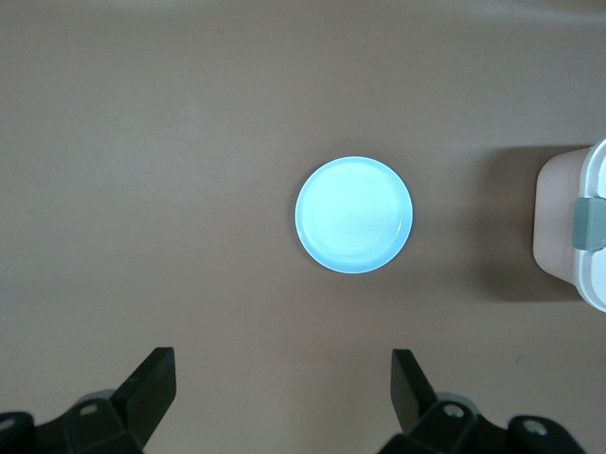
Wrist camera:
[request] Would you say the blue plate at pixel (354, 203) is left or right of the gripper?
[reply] Right.
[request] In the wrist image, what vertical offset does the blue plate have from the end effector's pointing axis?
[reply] Up by 6.8 cm.
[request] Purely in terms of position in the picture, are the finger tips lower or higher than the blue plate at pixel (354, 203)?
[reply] Lower.
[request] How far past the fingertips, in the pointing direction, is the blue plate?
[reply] Around 43.6 cm.
